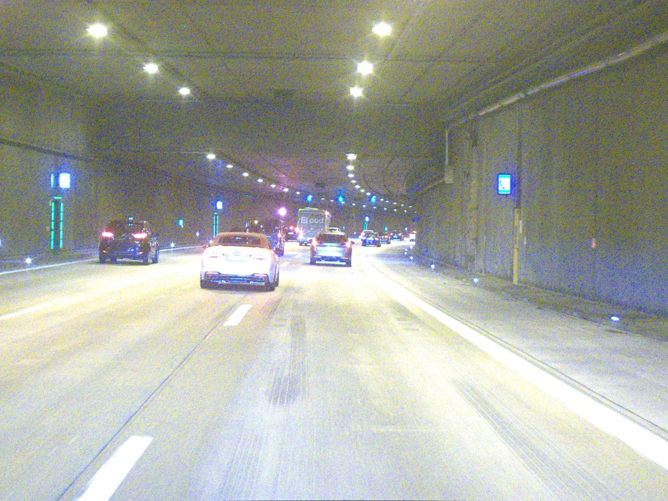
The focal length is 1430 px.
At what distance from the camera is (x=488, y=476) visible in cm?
891

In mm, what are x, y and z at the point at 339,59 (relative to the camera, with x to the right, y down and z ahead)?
(152, -5529, 41737)

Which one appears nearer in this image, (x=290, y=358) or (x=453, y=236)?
(x=290, y=358)

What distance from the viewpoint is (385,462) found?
955 cm

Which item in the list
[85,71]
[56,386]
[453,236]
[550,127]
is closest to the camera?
[56,386]

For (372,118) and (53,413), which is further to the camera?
(372,118)

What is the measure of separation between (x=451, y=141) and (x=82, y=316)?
43961 mm

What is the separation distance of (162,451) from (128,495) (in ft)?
4.93

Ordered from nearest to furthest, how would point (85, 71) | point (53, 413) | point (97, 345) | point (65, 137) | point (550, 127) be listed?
1. point (53, 413)
2. point (97, 345)
3. point (550, 127)
4. point (85, 71)
5. point (65, 137)

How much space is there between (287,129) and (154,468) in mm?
56753

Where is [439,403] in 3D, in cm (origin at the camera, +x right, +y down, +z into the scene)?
(93, 134, 1267)

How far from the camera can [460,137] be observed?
64.6m

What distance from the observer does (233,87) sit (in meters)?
58.2

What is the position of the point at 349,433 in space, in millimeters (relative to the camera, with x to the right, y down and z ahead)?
(118, 1369, 10740)

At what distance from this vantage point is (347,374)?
1513 cm

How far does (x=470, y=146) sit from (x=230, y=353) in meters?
45.8

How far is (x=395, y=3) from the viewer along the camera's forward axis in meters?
29.8

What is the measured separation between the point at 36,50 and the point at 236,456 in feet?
111

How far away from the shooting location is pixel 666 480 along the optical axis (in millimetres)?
8887

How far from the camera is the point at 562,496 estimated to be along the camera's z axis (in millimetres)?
8322

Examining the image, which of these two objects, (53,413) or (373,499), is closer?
(373,499)

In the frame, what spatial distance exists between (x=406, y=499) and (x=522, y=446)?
233 centimetres

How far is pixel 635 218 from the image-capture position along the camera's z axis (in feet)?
92.7
